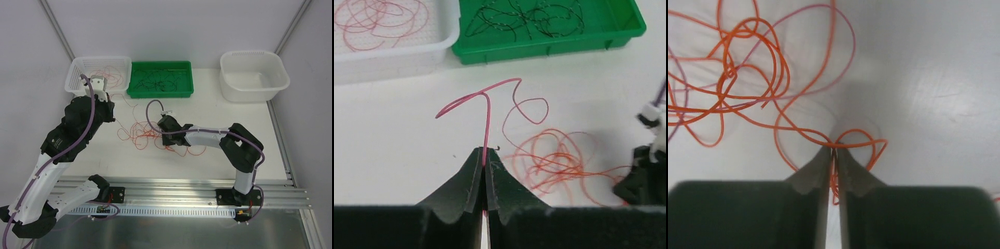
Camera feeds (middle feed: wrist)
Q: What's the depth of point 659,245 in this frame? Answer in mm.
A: 31 mm
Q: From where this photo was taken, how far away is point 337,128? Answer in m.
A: 0.521 m
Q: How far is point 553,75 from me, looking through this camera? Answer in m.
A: 0.590 m
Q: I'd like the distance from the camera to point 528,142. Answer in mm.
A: 532 mm
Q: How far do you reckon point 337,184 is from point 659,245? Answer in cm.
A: 54.9 cm
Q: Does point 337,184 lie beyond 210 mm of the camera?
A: yes
